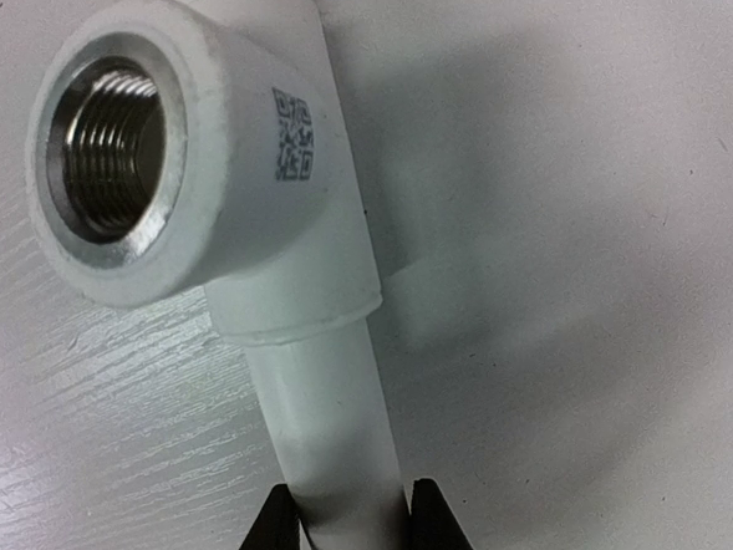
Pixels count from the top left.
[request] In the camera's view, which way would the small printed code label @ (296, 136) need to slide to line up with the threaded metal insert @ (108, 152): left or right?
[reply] Left.
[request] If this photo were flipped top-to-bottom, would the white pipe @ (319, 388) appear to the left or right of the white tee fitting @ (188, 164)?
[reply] Right.
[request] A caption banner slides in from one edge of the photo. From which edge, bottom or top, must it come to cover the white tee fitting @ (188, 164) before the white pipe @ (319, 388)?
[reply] Top.
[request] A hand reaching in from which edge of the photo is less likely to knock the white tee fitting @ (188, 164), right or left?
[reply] Right.
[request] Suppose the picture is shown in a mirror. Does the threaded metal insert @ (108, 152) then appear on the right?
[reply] Yes.
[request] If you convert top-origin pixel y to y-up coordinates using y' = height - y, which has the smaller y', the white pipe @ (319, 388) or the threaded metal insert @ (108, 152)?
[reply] The white pipe.
